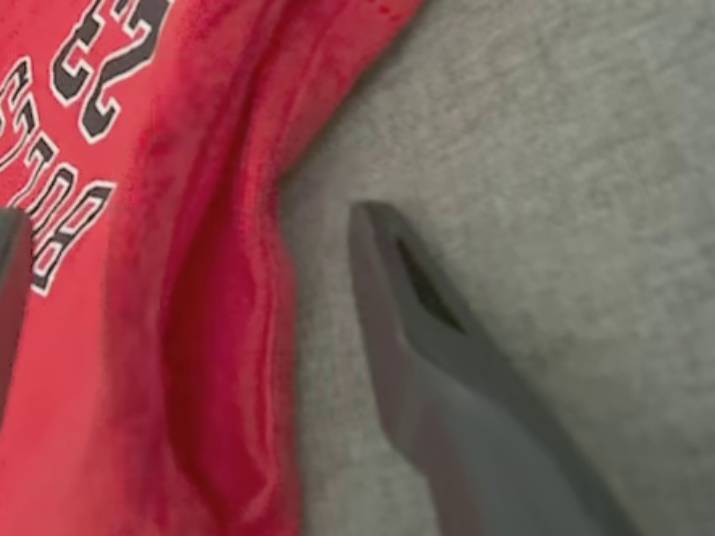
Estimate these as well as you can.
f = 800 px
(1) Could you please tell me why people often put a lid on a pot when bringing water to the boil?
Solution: A lid keeps heat and steam in, so the water boils sooner and uses less energy.
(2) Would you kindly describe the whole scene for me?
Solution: A red piece of clothing with dark, white-edged lettering lies on the left, with a loose fold along its edge. It rests on a grey, woven-looking surface. Dark grey gripper fingers reach into view, one at the lower right and part of another at the left edge.
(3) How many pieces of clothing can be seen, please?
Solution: Just one
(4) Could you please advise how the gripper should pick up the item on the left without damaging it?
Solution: Gently pinch a raised fold of the fabric and lift slowly so that it doesn't snag or stretch.
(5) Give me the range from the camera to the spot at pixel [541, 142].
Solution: 0.102 meters.
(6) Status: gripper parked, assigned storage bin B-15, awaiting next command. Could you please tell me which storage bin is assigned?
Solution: The assigned storage bin is B-15.
